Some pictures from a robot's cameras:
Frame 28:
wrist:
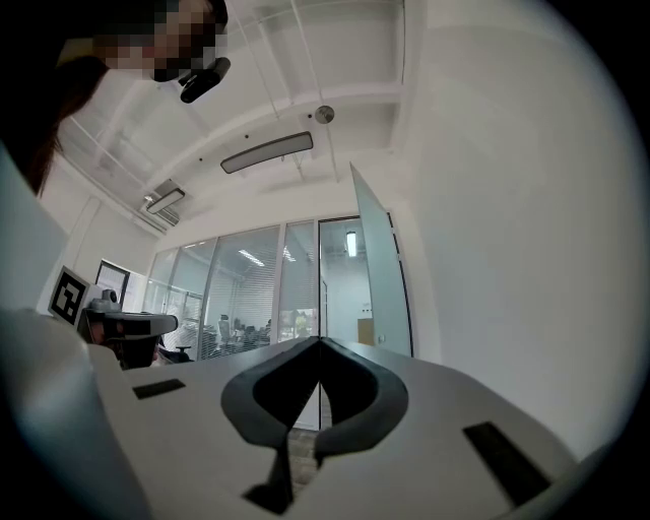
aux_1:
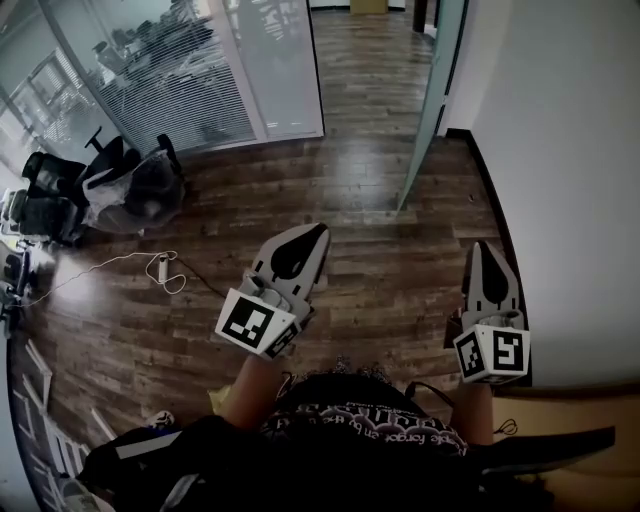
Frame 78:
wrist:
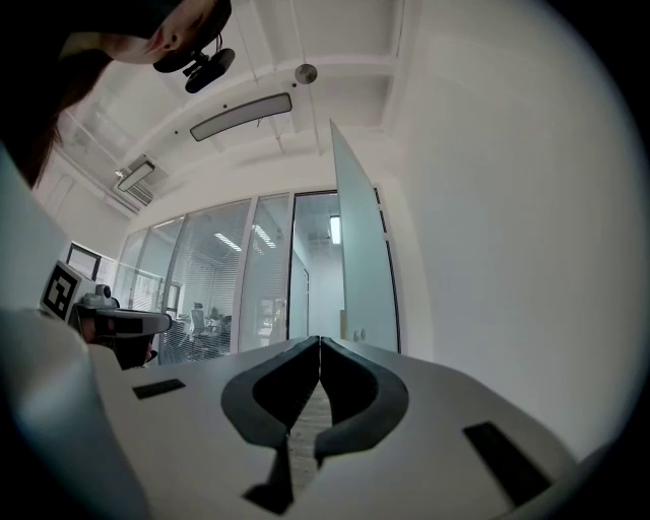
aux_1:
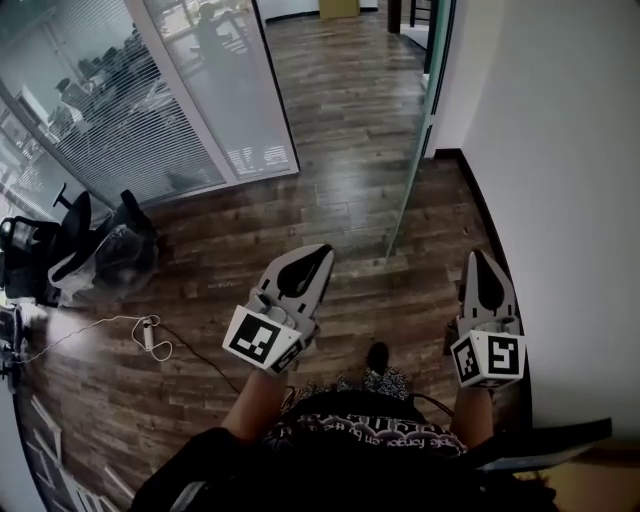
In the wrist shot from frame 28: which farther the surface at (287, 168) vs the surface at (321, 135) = surface at (287, 168)
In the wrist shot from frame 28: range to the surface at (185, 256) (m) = 2.24
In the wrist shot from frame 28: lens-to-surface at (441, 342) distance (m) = 1.11
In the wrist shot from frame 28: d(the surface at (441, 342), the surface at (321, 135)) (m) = 3.14
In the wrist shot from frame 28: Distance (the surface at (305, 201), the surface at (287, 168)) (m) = 1.00
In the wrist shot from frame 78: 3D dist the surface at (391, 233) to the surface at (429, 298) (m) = 0.65
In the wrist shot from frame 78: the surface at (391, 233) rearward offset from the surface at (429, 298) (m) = 0.23
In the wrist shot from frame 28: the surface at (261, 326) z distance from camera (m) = 1.54
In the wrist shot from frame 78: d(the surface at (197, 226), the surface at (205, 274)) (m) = 0.72
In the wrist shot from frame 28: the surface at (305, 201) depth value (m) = 2.07
